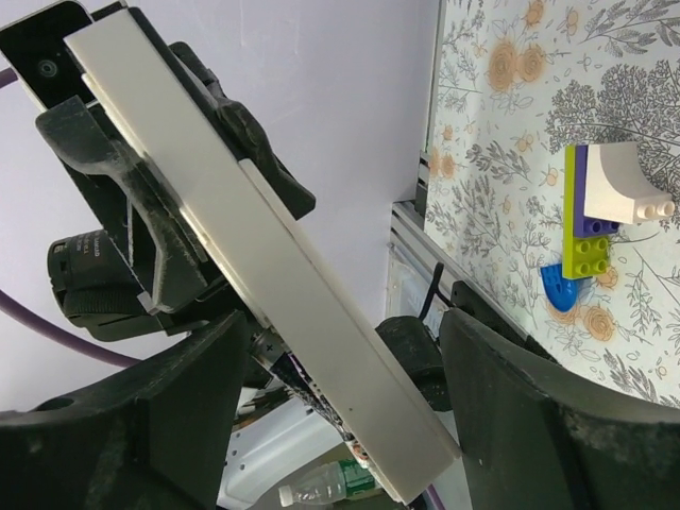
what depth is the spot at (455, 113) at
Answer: about 51.2cm
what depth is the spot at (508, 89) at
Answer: about 41.8cm
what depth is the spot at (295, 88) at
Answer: about 59.4cm
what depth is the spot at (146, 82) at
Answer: about 12.0cm
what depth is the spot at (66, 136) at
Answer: about 18.3cm
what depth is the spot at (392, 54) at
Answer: about 60.6cm
